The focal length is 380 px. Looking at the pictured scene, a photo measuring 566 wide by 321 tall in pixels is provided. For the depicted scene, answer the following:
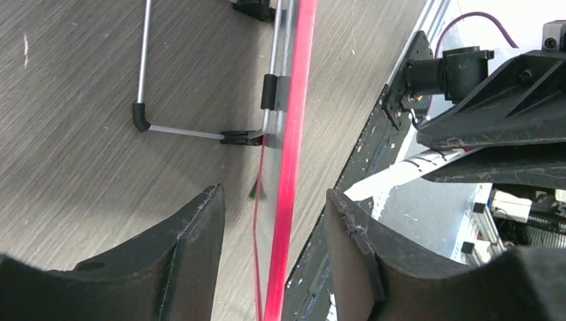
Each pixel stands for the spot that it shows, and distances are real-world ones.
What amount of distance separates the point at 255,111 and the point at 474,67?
0.355 meters

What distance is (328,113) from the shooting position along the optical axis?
0.528 meters

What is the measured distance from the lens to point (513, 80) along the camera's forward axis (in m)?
0.200

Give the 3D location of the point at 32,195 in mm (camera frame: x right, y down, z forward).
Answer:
(-190, 27, 282)

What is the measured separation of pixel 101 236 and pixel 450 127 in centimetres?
28.4

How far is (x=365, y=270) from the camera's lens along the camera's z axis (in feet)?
0.274

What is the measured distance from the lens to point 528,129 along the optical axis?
16.5 cm

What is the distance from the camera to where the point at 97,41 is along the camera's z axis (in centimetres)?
30.6

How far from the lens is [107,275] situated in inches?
2.48

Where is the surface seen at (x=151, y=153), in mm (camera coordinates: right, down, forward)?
(-122, -7, 346)

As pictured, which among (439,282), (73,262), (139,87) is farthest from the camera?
(139,87)

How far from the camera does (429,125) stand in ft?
0.617

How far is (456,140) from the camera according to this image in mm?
175

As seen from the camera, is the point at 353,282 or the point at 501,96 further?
the point at 501,96

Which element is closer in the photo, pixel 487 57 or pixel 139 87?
pixel 139 87

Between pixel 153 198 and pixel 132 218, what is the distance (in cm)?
2.6

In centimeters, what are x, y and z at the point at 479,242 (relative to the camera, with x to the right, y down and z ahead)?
(50.5, 21.2, 97.7)

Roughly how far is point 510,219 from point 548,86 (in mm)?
3907

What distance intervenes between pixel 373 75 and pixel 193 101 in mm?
339

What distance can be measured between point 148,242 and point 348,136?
49.6cm

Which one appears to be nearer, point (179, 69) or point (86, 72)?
point (86, 72)

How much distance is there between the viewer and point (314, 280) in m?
0.526

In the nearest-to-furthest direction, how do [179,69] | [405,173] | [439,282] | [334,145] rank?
[439,282], [405,173], [179,69], [334,145]
